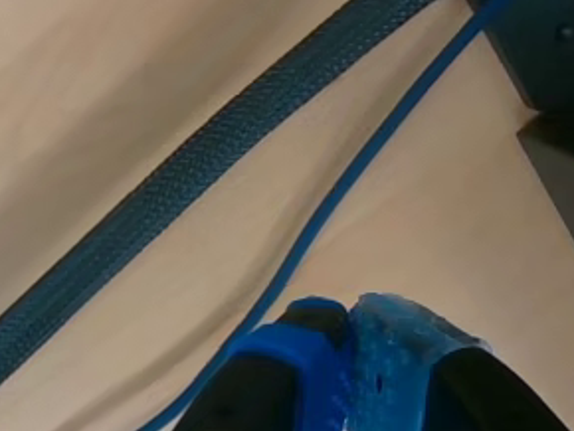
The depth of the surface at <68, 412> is 11.0 in.
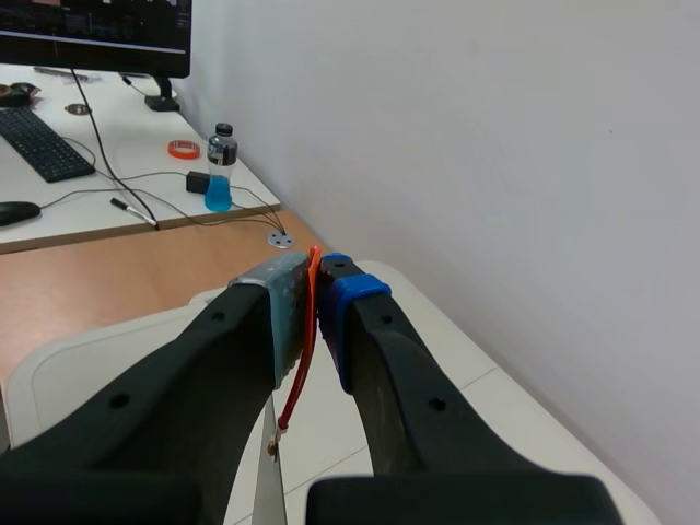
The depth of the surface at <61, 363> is 17.6 in.
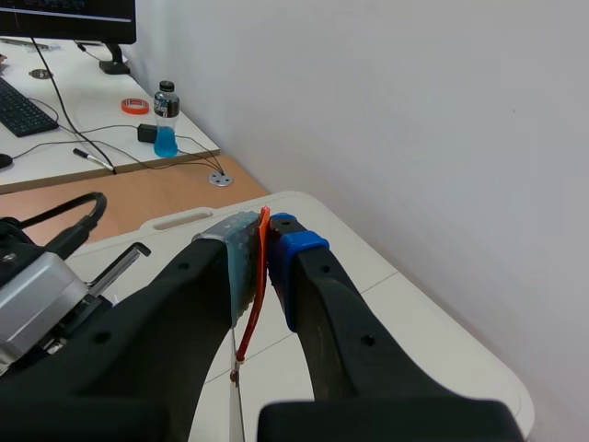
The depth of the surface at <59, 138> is 40.6 in.
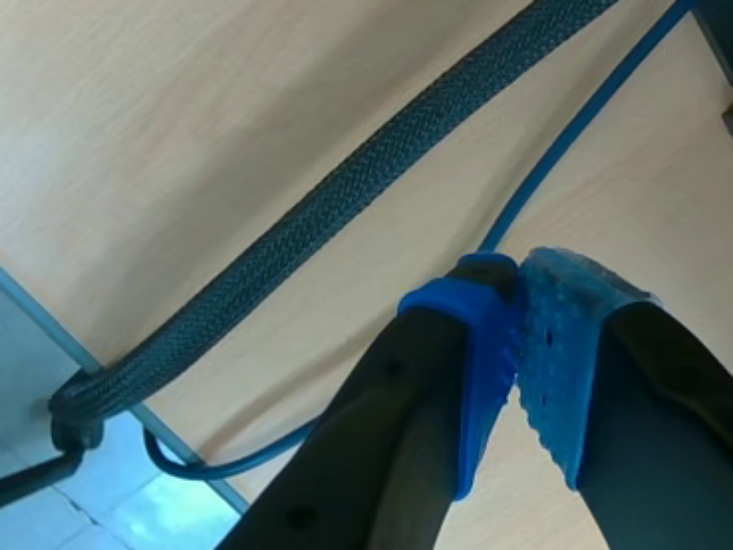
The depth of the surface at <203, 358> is 11.3 in.
